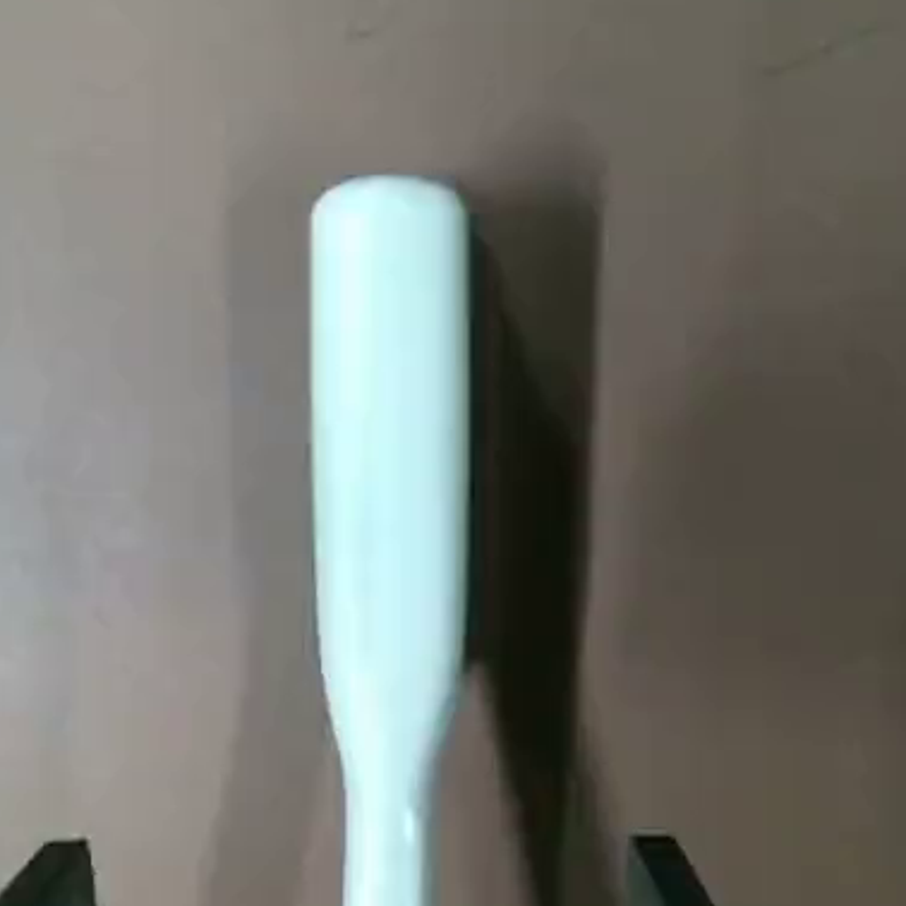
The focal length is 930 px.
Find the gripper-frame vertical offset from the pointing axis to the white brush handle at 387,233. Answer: up: 115 mm
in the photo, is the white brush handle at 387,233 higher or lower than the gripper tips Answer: higher
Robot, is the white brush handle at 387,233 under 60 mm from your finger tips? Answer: no
